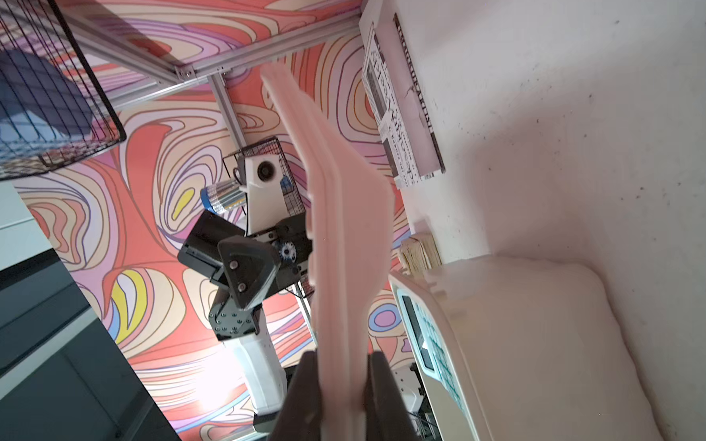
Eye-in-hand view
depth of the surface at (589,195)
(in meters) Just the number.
0.211
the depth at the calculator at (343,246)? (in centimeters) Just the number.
8.4
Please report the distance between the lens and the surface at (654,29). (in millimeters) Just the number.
144
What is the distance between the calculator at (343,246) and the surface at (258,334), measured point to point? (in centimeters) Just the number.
37.3
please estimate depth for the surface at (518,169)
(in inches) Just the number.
10.9
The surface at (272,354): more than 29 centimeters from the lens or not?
Yes
